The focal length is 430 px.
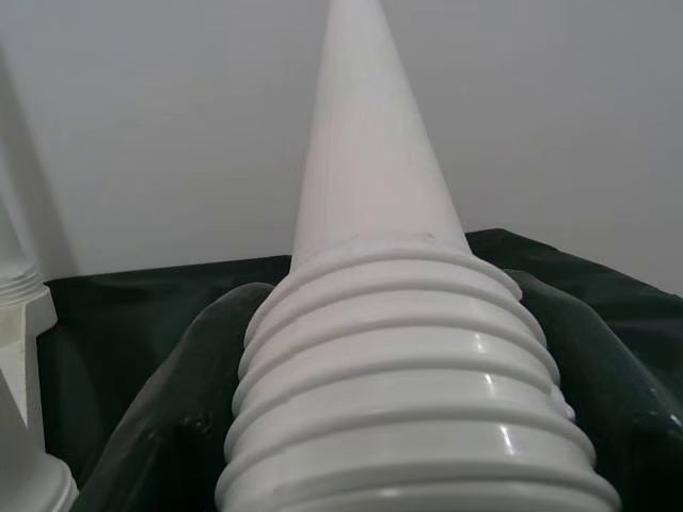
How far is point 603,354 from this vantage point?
65mm

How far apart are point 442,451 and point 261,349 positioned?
28mm

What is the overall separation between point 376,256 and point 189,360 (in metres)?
0.032

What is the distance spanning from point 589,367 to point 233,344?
55mm

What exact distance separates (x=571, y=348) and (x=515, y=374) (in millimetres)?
12

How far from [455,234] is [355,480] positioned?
0.139ft

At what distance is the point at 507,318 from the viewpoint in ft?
0.207

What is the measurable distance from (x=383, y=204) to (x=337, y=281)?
1.8cm

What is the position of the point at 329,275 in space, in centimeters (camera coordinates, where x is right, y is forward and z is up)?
(-0.2, 6.2, -0.4)

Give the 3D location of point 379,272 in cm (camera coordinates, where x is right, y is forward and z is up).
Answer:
(0.5, 6.1, -0.3)

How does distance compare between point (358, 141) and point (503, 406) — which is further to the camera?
point (358, 141)

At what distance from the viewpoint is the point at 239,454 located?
0.061m

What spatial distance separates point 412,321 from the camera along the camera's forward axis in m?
0.060

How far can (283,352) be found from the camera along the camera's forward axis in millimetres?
61

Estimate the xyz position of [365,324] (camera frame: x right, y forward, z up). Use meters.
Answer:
(0.003, 0.060, -0.010)

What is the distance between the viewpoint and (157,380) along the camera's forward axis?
6.4 cm

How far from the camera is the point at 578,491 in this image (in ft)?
0.191

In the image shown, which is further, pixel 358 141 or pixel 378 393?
pixel 358 141

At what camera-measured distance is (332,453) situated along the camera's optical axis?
0.056 m

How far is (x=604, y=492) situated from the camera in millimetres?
60
